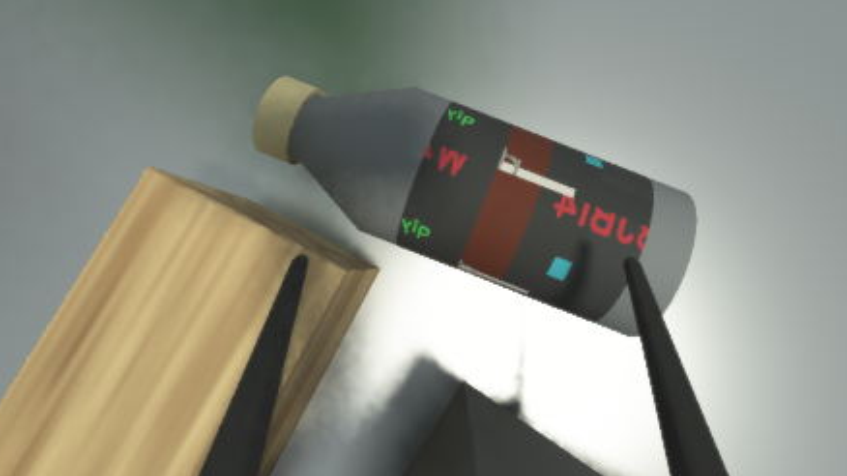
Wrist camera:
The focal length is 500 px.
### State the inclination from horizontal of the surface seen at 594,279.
33 deg

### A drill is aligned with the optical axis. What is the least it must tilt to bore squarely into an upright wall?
86 deg

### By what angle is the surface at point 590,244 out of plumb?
78 deg

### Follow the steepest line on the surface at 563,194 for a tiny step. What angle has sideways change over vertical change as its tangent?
78 deg

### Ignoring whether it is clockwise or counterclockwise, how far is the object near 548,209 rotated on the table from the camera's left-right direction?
22 deg

